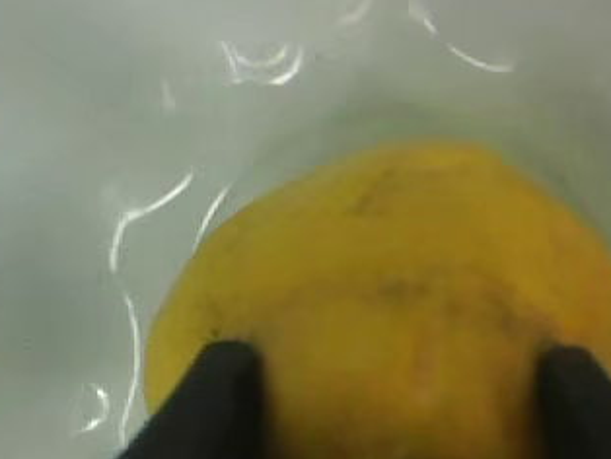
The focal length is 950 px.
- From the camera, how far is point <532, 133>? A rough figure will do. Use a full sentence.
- The photo places point <532, 133> at a depth of 20 cm.
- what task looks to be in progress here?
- grasping a yellow, fruit-like object
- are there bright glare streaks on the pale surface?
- yes, several
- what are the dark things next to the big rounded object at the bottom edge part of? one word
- gripper
